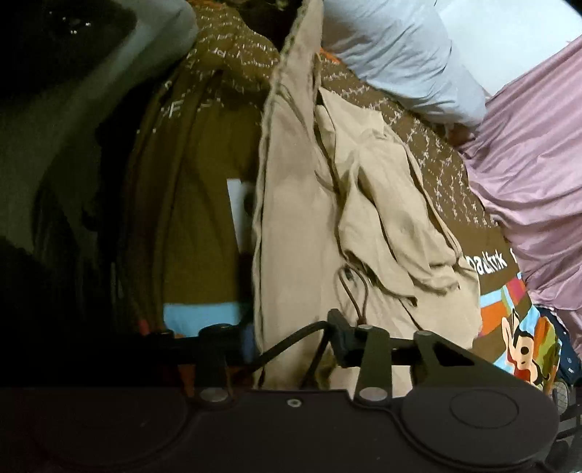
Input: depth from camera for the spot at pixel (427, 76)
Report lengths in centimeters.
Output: 77.9 cm
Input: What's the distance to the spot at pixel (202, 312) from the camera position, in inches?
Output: 6.8 in
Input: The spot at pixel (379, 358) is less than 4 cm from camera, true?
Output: Nope
